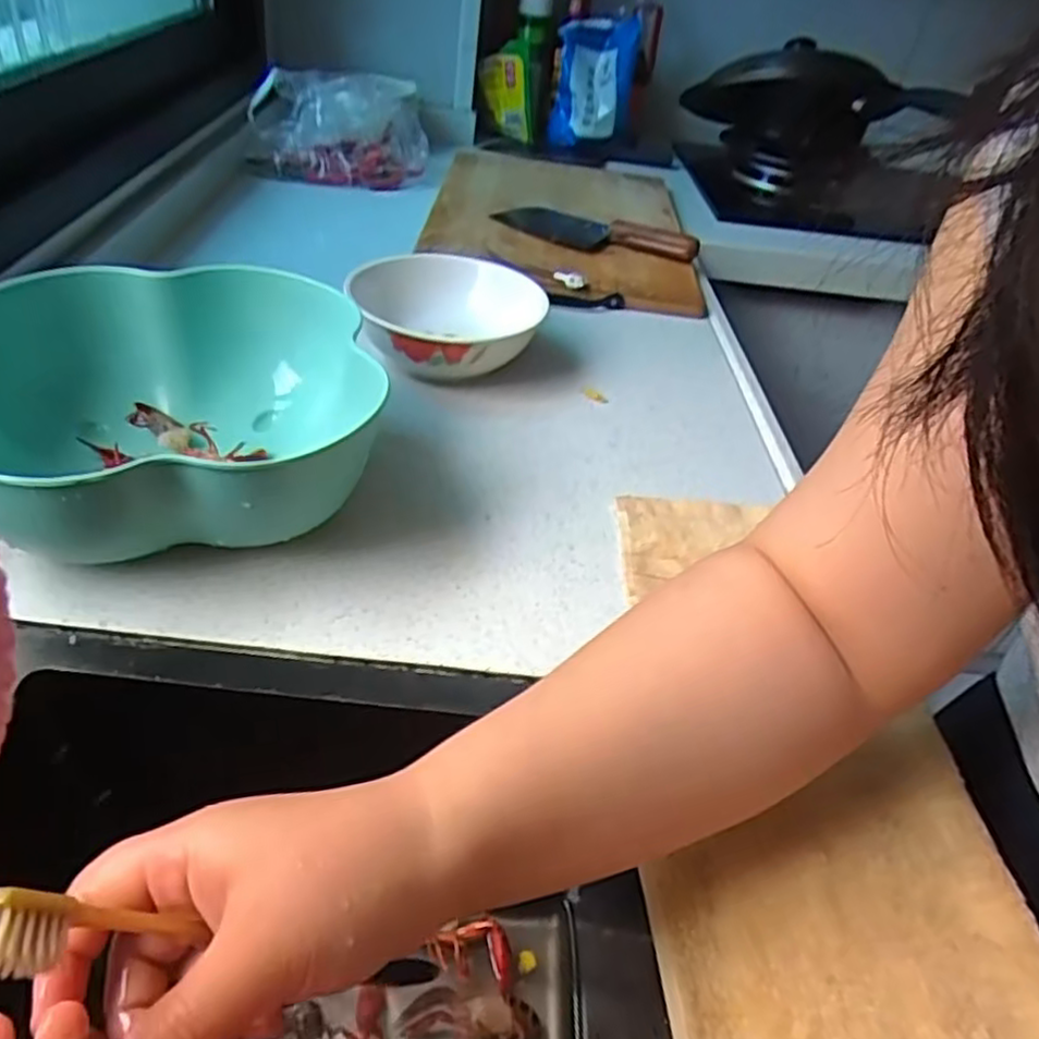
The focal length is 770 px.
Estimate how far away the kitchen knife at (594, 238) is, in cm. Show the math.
Opposite edges: (490, 216), (698, 253)
Actual size across the view: about 24.2 cm
Apparent size = sqrt((698 - 490)^2 + (253 - 216)^2) = 211 px
Depth = focal length * actual size / apparent size = 770 * 24.2 / 211 = 88.3 cm
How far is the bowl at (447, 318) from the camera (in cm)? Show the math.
Opposite edges: (349, 297), (548, 297)
Actual size across the view: about 16.7 cm
Apparent size = 548 - 349 = 199 px
Depth = focal length * actual size / apparent size = 770 * 16.7 / 199 = 64.6 cm
